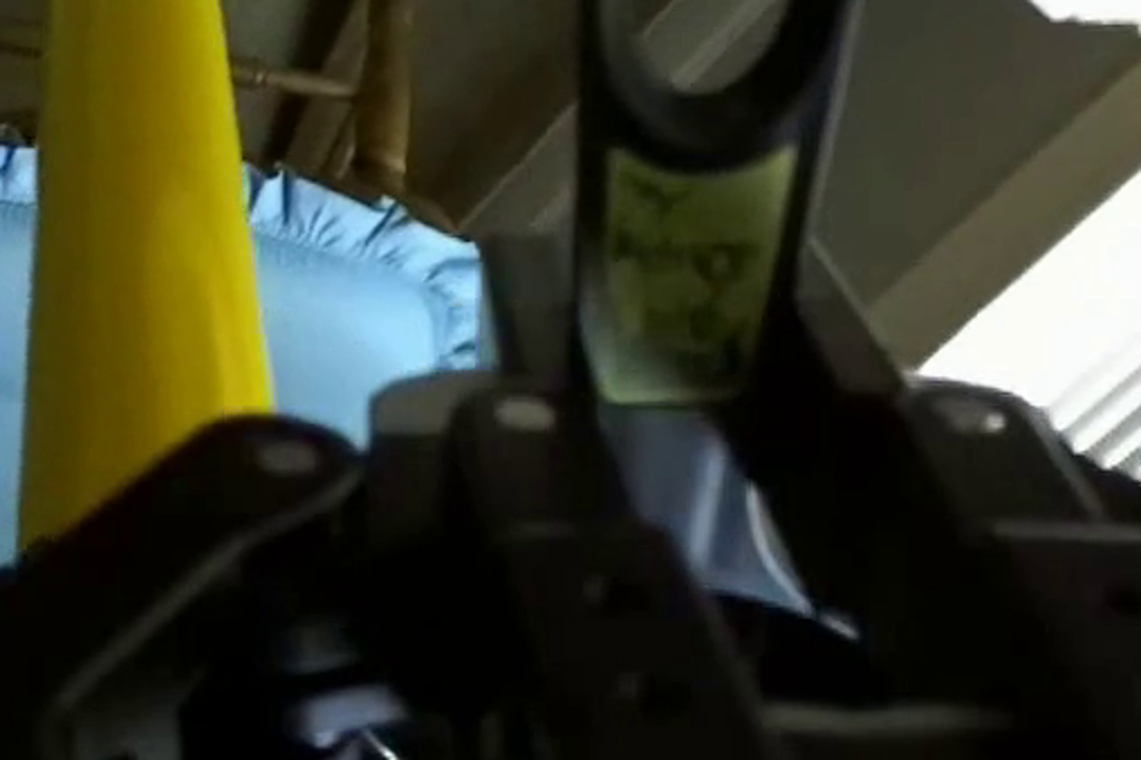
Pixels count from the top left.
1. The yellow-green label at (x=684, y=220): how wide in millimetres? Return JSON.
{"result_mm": 15}
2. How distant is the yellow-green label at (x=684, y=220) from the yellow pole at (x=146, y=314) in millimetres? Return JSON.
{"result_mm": 272}
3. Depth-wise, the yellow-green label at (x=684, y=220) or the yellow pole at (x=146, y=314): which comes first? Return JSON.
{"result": "yellow-green label"}
